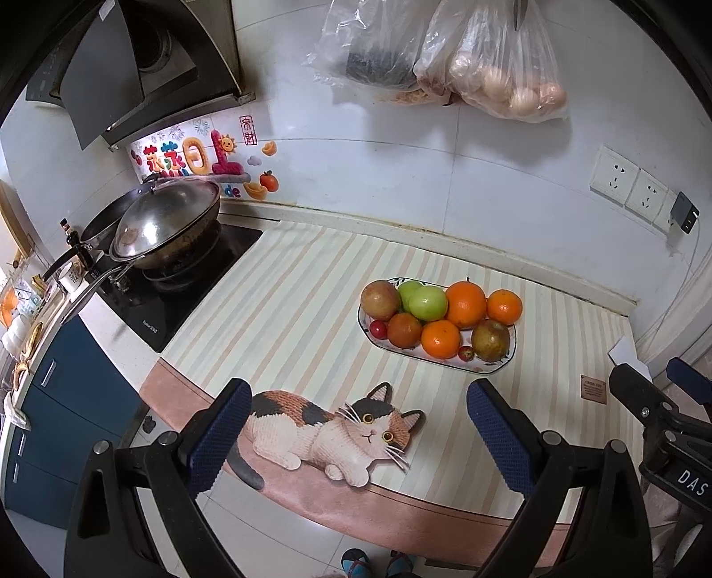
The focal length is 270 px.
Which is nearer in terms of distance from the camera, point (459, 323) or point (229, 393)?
point (229, 393)

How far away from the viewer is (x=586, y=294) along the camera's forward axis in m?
0.46

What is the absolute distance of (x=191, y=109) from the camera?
1.305ft

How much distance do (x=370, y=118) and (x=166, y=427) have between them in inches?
60.59

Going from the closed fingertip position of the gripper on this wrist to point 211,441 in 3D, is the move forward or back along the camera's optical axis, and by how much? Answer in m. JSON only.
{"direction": "back", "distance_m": 0.057}

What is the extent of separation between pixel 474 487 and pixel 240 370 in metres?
0.41

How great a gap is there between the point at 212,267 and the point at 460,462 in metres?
0.64

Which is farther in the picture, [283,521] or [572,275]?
[283,521]

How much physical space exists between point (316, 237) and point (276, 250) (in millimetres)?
100

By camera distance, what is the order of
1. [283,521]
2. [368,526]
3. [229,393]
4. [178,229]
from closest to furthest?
[229,393] → [368,526] → [178,229] → [283,521]

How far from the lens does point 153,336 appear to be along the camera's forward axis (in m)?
0.47

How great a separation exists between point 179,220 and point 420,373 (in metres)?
0.54

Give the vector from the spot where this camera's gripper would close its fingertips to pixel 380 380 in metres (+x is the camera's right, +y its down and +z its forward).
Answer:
(0.035, 0.085, 0.274)

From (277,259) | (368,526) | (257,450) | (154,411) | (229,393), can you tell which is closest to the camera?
(229,393)

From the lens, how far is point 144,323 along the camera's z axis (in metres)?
0.49

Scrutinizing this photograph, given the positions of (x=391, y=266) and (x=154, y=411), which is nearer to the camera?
(x=154, y=411)

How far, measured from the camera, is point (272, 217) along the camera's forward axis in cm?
69.9

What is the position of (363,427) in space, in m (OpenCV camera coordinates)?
(0.008, 0.178, 0.358)

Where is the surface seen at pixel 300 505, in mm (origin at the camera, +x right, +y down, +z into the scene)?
(-76, 272, 285)

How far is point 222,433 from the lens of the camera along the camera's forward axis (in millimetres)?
81

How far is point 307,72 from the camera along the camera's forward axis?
37.0 cm

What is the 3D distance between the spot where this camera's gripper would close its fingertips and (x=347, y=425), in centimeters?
26.9

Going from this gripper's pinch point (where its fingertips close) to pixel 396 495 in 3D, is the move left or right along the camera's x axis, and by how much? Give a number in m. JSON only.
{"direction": "right", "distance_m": 0.052}

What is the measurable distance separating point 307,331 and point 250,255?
27.2 cm

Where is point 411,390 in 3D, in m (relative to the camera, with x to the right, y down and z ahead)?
(0.082, 0.134, 0.390)

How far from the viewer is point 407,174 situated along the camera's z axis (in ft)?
1.58

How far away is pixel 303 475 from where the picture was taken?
312 mm
